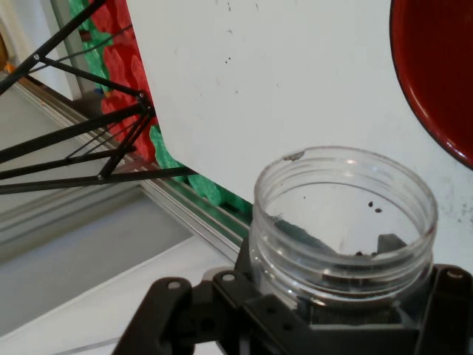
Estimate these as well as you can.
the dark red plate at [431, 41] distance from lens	25 cm
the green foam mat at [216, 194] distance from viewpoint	83 cm
